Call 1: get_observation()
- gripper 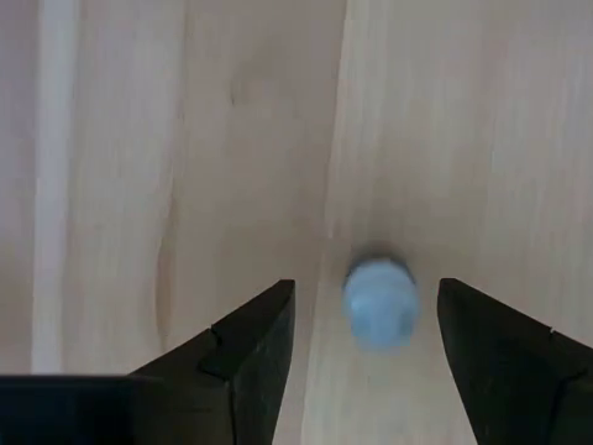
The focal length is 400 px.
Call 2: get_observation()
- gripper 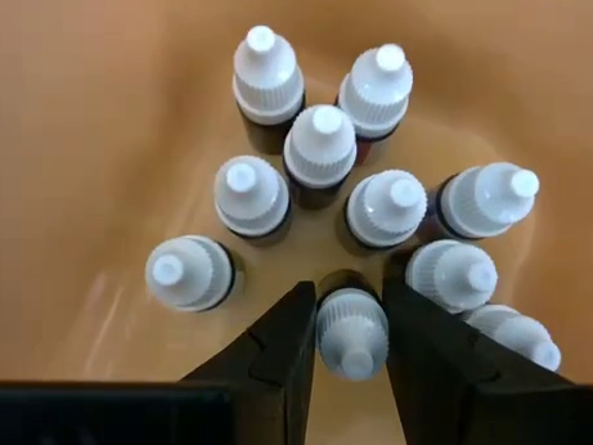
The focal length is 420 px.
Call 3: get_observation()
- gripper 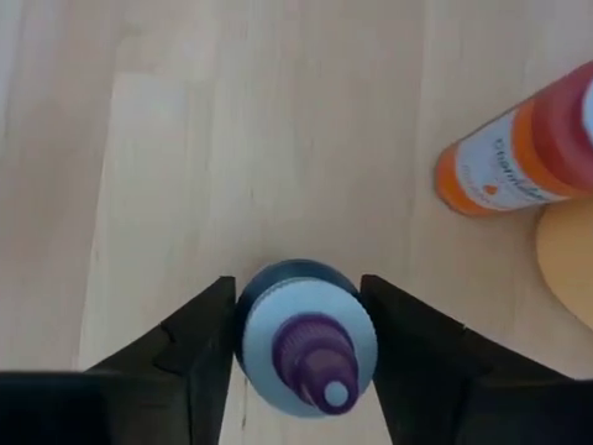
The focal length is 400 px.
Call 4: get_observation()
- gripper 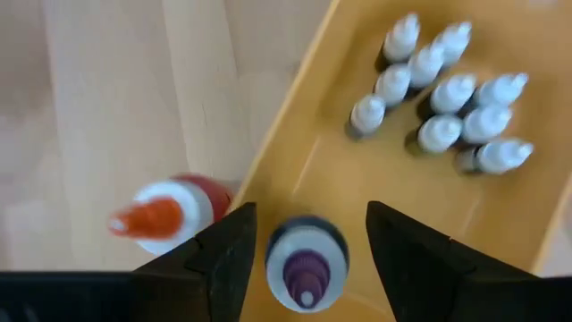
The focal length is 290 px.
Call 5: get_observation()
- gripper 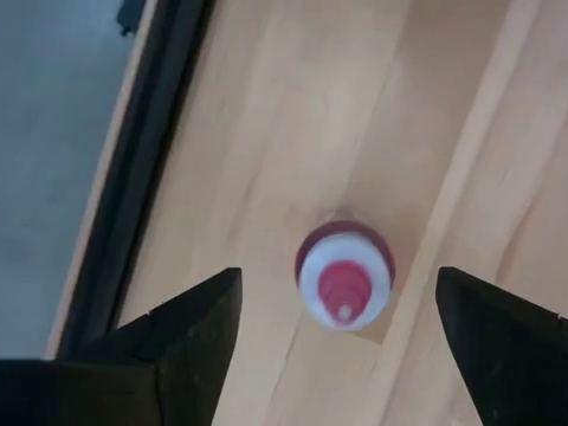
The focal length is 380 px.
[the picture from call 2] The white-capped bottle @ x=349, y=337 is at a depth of 8.7 cm.
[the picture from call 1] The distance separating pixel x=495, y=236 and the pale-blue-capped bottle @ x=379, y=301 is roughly 5.3 cm.
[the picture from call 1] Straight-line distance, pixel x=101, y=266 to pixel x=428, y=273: 10.8 cm.
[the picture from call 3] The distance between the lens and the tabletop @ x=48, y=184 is 17.4 cm.
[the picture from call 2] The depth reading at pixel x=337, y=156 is 9.2 cm.
